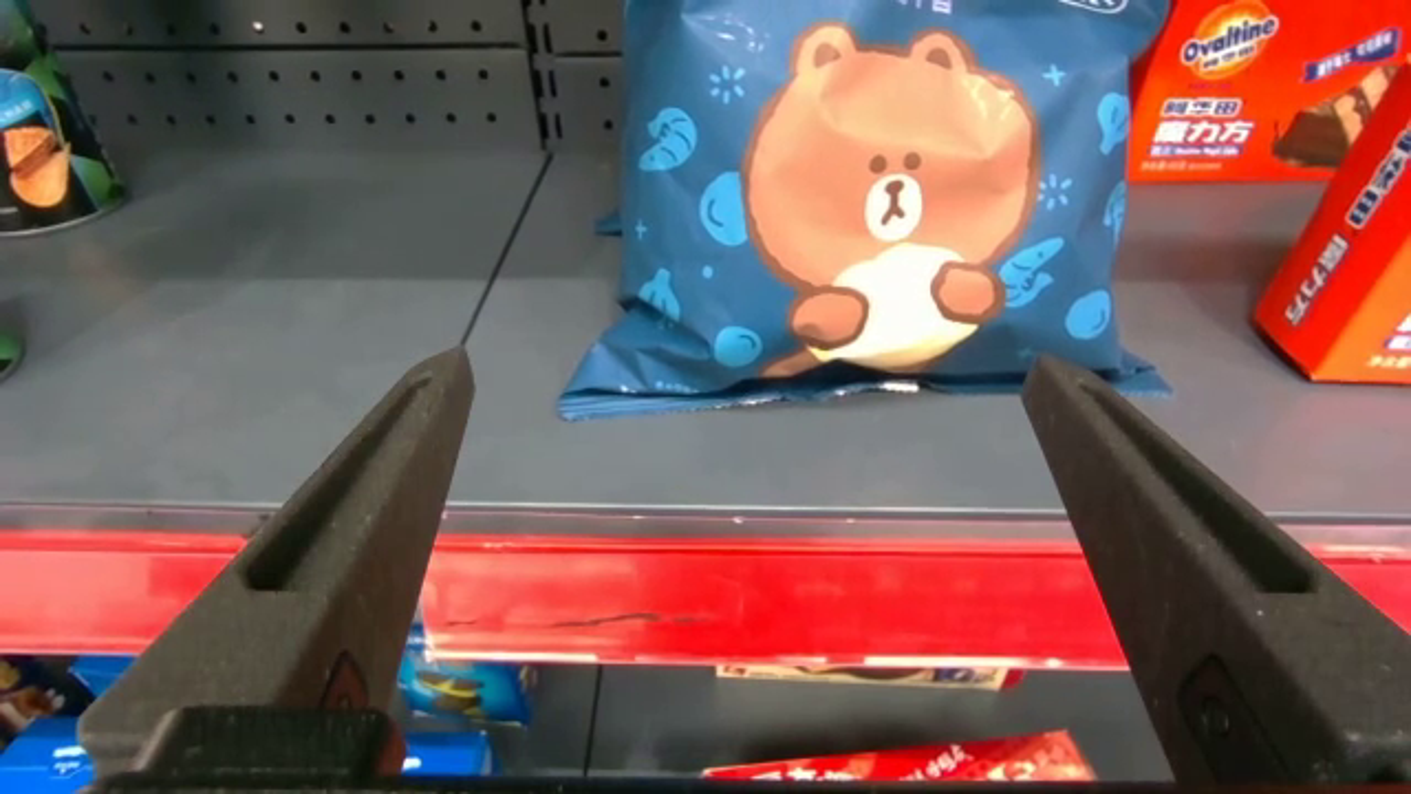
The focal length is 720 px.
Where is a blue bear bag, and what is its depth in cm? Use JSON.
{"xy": [885, 199], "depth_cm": 20.9}
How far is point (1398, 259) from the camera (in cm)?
23.0
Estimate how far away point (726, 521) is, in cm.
21.6
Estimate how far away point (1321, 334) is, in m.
0.256
